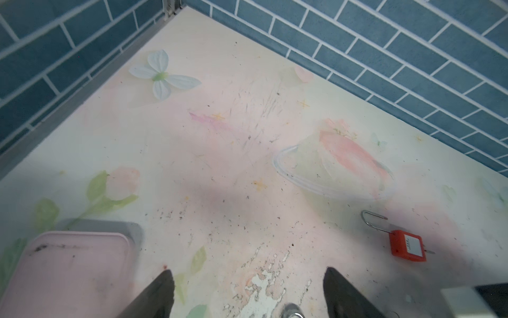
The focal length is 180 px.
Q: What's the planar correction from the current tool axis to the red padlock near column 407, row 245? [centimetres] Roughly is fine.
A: right by 27 centimeters, then down by 14 centimeters
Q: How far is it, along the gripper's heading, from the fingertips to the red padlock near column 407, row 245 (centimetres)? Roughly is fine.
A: 15 centimeters
